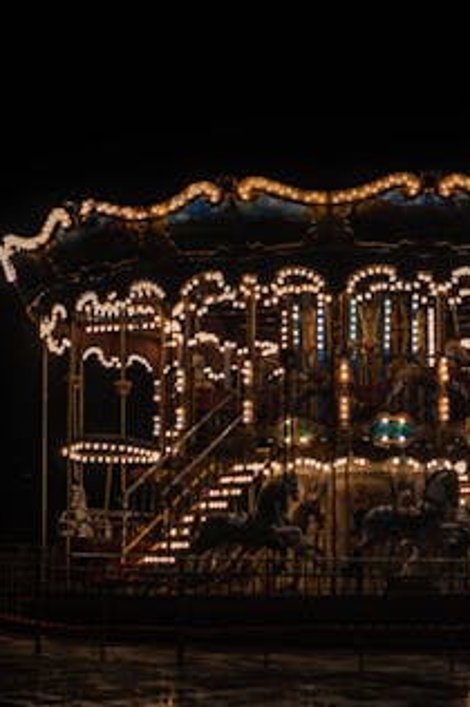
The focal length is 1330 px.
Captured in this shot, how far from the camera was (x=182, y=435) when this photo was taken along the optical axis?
22.8m

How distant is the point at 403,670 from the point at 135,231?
373 inches

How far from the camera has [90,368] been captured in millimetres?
38663

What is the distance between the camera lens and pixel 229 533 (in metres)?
18.9

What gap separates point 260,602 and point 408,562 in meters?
1.92

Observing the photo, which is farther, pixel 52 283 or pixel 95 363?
pixel 95 363

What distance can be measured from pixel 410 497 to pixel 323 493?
1535 mm

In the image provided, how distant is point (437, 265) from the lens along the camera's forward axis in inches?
796

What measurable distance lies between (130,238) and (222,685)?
10.0m

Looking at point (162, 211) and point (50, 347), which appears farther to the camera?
point (50, 347)

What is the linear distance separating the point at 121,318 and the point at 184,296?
1376 mm

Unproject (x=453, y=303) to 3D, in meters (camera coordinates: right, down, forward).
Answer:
(3.69, -0.86, 22.32)

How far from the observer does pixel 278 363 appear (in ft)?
80.8

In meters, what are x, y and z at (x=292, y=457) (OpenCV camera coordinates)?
(0.90, 1.65, 21.06)

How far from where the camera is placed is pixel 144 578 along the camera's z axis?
60.3 feet

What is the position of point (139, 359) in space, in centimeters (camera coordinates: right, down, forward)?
(-189, 12, 2673)

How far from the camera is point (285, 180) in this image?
19.7 m

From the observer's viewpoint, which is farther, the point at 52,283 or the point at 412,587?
the point at 52,283

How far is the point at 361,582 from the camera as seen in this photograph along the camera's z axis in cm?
1646

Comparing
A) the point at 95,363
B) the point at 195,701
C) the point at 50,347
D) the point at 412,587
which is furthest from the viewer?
the point at 95,363

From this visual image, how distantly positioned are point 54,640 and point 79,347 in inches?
346

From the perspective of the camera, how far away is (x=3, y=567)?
19191 millimetres

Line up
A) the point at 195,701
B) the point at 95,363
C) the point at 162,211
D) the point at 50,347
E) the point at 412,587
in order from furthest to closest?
the point at 95,363 → the point at 50,347 → the point at 162,211 → the point at 412,587 → the point at 195,701
